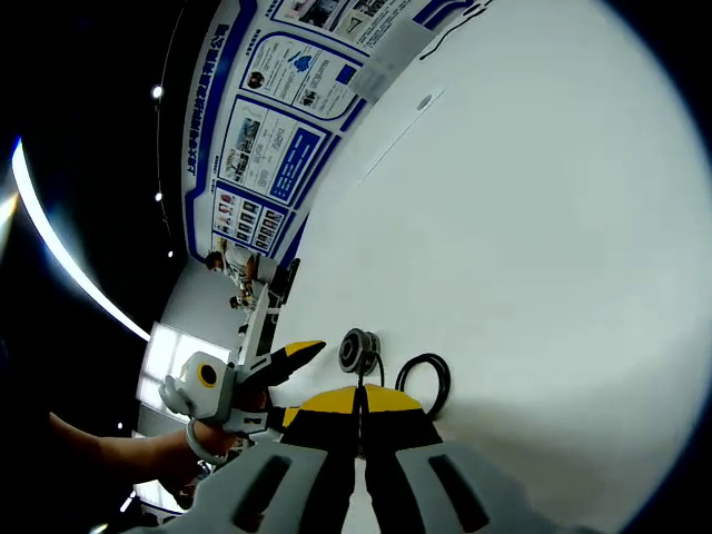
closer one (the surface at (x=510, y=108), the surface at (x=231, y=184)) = surface at (x=510, y=108)
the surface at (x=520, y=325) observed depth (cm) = 10
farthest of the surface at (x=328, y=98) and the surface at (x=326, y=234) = surface at (x=328, y=98)
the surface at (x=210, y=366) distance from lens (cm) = 21
